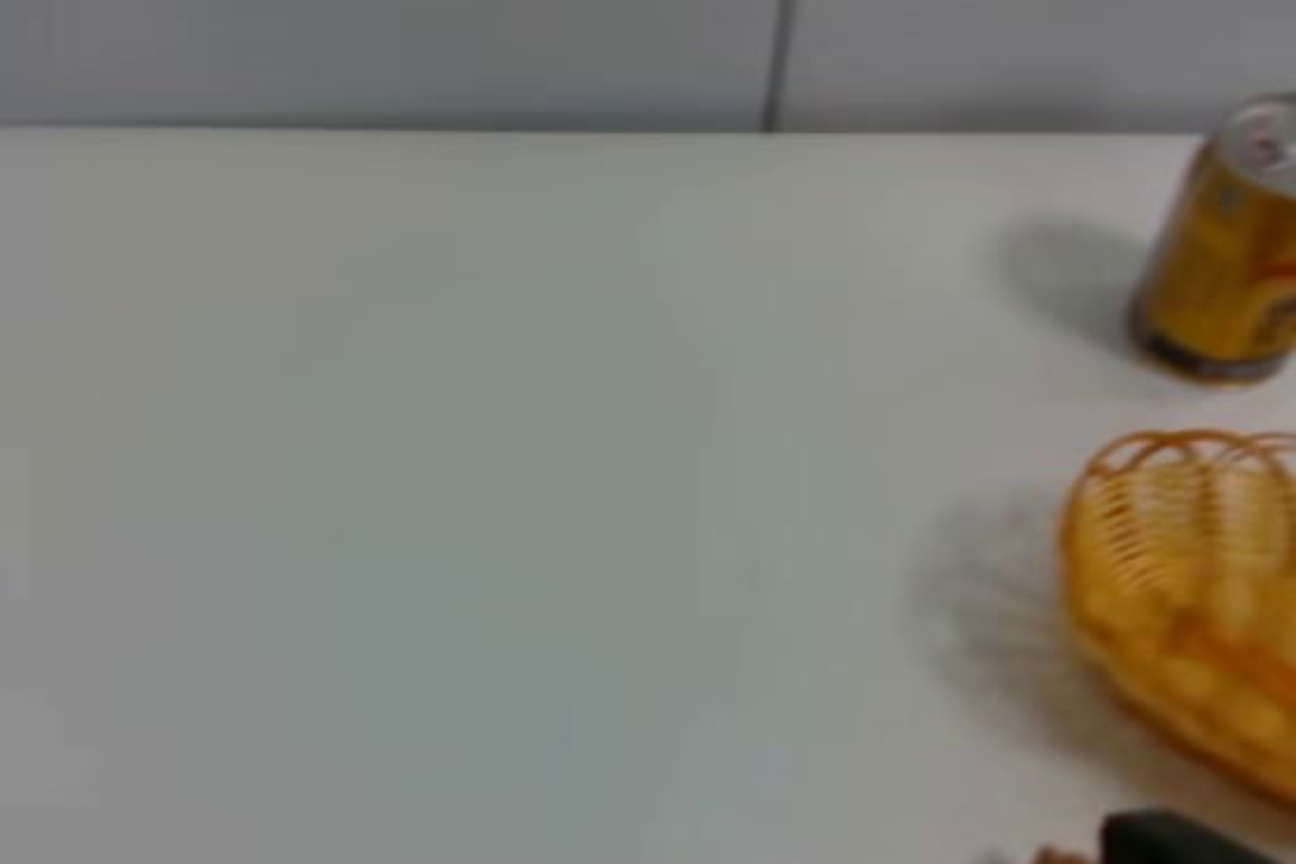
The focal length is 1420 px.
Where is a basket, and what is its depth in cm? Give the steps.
Pixel: (1180, 519)
Opposite edges: (1178, 433), (1178, 743)
Size in pixels = 743 - 433 = 310 px
Physical size ≈ 10.0 cm
Distance = focal length * physical size / size in pixels = 1420 * 10.0 / 310 = 45.8 cm
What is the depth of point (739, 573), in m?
0.48
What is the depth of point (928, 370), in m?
0.54
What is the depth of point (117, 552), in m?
0.48
